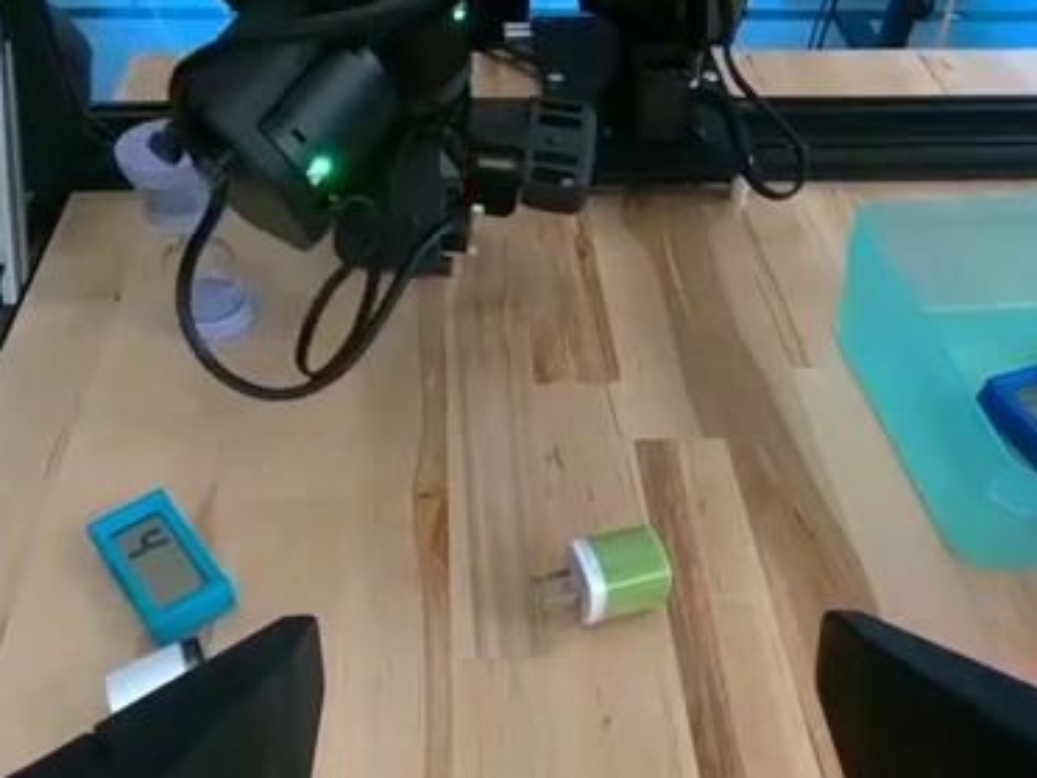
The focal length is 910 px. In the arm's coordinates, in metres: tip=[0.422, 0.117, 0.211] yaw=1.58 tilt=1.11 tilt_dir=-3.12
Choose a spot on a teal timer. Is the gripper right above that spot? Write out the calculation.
Teal timer: at (160, 570)
Where the gripper would land: below the image
Error right in the image: about -0.156 m
Error up in the image: about 0.163 m
Image right, in the arm's axes = (cos(yaw), sin(yaw)) = (cos(1.58), sin(1.58)) = (-0.009, 1.000)
Image up, in the arm's axes = (-sin(yaw), cos(yaw)) = (-1.000, -0.009)
Move = error right * image right + error up * image up = -0.156 * (-0.009, 1.000) + 0.163 * (-1.000, -0.009) = (-0.162, -0.157) m
Goal = tip + move = (0.422, 0.117) + (-0.162, -0.157) = (0.260, -0.040) m
Distance to move = sqrt((-0.162)^2 + (-0.157)^2) = 0.226 m
Lined up (within 0.02 m)? 0.226 >= 0.02, so no
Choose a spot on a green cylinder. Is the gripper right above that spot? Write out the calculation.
Green cylinder: at (623, 573)
Where the gripper would land: below the image
Error right in the image: about 0.028 m
Error up in the image: about 0.154 m
Image right, in the arm's axes = (cos(yaw), sin(yaw)) = (cos(1.58), sin(1.58)) = (-0.009, 1.000)
Image up, in the arm's axes = (-sin(yaw), cos(yaw)) = (-1.000, -0.009)
Move = error right * image right + error up * image up = 0.028 * (-0.009, 1.000) + 0.154 * (-1.000, -0.009) = (-0.154, 0.027) m
Goal = tip + move = (0.422, 0.117) + (-0.154, 0.027) = (0.268, 0.144) m
Distance to move = sqrt((-0.154)^2 + 0.027^2) = 0.156 m
Lined up (within 0.02 m)? 0.156 >= 0.02, so no
